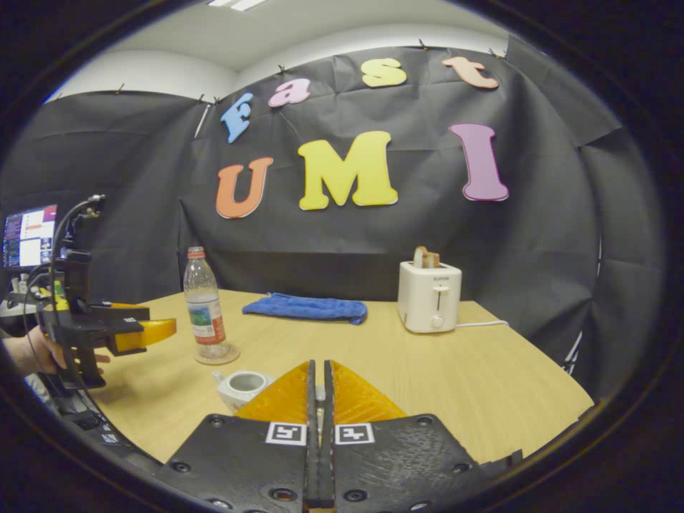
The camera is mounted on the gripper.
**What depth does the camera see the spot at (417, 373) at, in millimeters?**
305

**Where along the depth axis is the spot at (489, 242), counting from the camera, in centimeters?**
57.3

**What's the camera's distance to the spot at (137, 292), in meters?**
0.793

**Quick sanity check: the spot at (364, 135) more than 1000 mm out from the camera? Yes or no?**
no

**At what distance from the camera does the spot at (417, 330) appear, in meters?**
0.458

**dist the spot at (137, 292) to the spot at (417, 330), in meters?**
1.265

